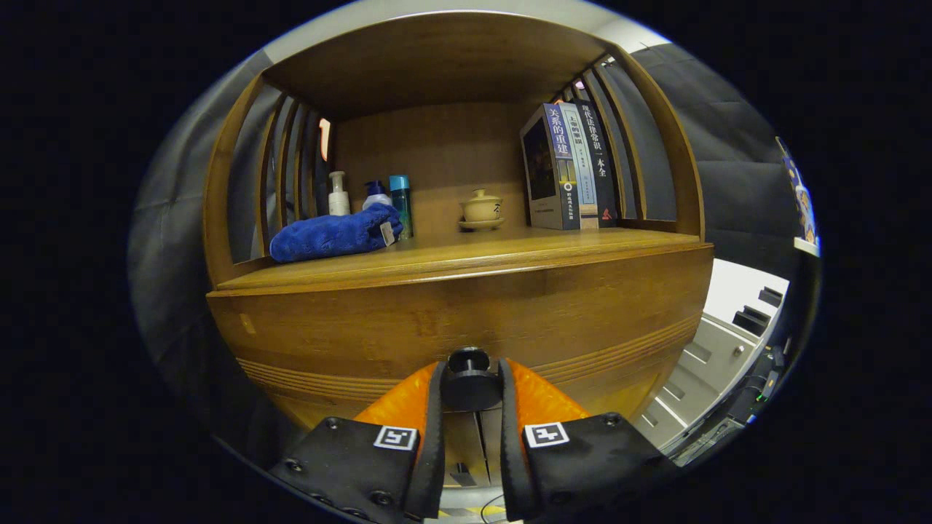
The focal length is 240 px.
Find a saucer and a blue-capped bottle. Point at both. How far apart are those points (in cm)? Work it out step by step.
Saucer: pixel (483, 224), depth ~ 43.0 cm
Blue-capped bottle: pixel (399, 186), depth ~ 42.9 cm
Gap across the image ~ 19.0 cm
Depth gap = 43.0 - 42.9 = 0.1 cm
Total distance = sqrt(gap across the image**2 + depth gap**2) = sqrt(19.0**2 + 0.1**2) = 19.0 cm
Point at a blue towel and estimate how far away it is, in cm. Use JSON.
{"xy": [322, 237], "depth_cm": 25.4}
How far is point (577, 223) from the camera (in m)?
0.33
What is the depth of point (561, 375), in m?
0.17
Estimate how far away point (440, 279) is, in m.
0.15
